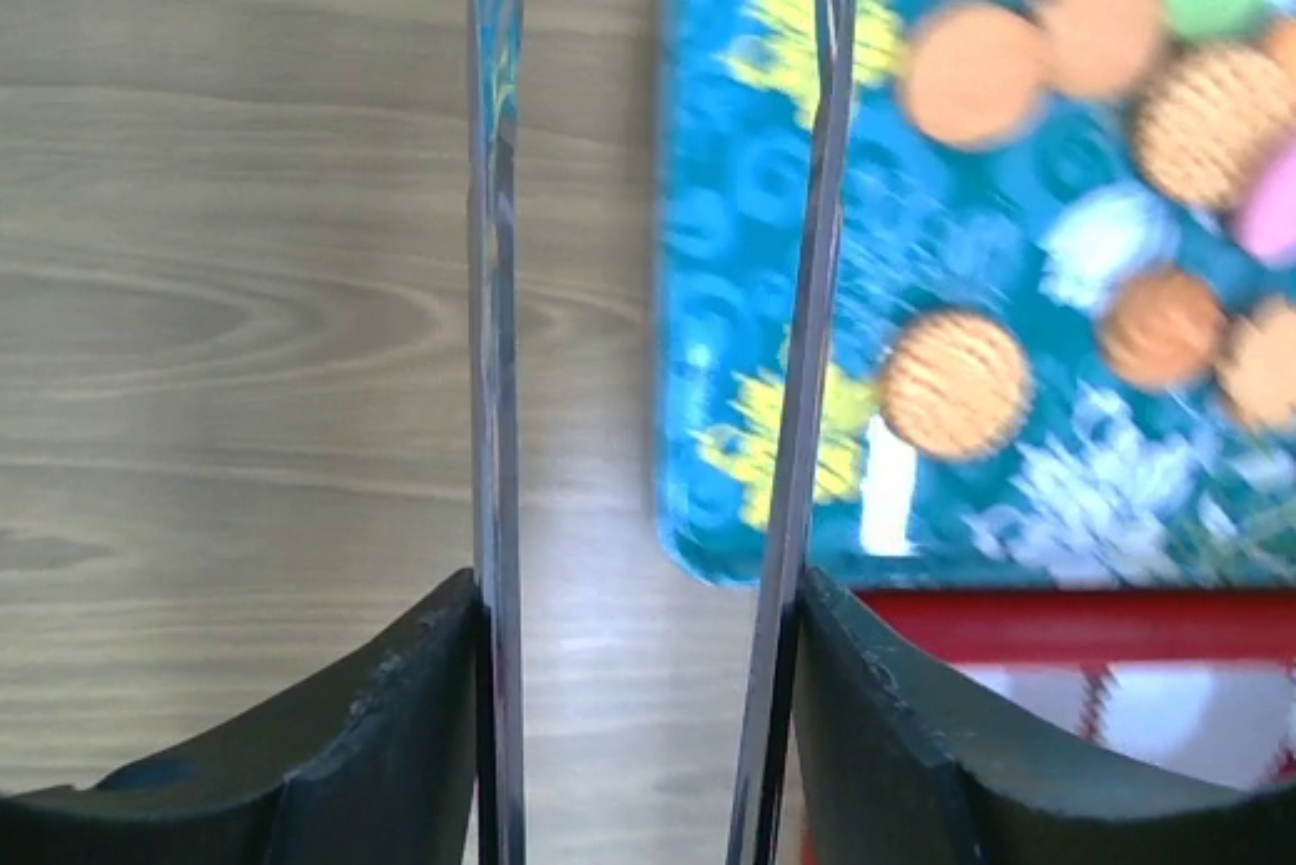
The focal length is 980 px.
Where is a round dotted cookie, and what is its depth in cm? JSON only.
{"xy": [958, 382], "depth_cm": 31.4}
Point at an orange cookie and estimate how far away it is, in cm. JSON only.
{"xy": [970, 88], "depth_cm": 29.6}
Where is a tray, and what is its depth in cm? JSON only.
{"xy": [1125, 487], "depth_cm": 34.3}
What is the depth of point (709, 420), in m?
0.320
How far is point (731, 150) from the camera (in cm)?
30.3
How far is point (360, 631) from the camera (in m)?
0.325
